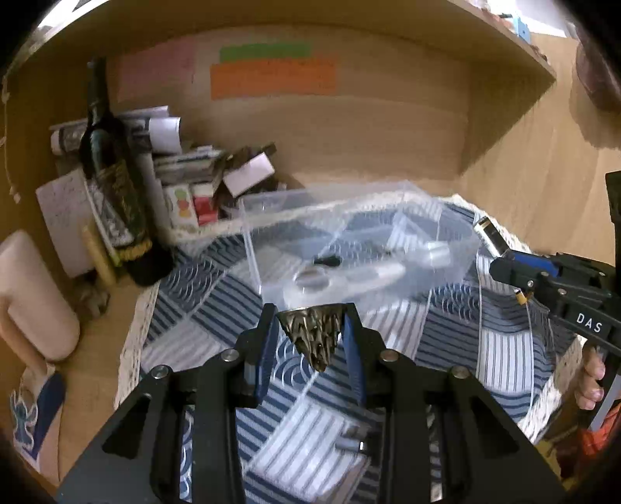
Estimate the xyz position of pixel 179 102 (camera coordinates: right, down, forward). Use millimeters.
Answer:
(-207, -237, 284)

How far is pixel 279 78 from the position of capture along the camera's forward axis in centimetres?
30.1

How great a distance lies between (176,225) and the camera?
0.972ft

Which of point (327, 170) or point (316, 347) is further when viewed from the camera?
point (327, 170)

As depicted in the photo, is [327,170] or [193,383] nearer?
[193,383]

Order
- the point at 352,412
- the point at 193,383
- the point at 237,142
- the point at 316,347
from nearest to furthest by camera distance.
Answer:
the point at 193,383, the point at 316,347, the point at 352,412, the point at 237,142

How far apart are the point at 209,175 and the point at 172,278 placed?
140 millimetres

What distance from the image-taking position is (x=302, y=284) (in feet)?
0.57

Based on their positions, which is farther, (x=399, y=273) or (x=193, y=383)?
(x=399, y=273)

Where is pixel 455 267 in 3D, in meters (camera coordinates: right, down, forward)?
(0.173, 0.020, 0.245)

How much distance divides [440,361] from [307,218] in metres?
0.27

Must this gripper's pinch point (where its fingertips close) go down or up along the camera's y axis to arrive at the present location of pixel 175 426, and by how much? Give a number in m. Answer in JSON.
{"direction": "down", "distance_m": 0.016}

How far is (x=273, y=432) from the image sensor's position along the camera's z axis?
0.14 metres

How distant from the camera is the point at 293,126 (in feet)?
1.17

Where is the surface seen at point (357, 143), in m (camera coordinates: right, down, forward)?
(0.085, -0.194, 0.393)

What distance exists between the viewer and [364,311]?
230mm

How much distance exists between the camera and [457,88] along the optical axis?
335 mm

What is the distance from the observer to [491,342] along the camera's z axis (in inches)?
7.49

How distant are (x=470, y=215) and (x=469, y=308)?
23.7cm

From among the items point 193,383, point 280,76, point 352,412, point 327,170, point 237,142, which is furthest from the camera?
point 327,170

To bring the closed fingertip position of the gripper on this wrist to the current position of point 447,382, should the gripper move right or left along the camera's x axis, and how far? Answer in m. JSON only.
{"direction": "right", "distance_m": 0.046}

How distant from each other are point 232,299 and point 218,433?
8.10 inches

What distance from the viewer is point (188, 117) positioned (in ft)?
1.00

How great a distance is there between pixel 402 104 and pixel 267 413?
48.9cm

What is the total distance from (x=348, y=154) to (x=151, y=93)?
0.36 m

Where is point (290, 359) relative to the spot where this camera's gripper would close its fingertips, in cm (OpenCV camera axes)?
(-1.7, 5.9, 6.0)

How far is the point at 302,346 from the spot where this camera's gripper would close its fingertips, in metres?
0.03
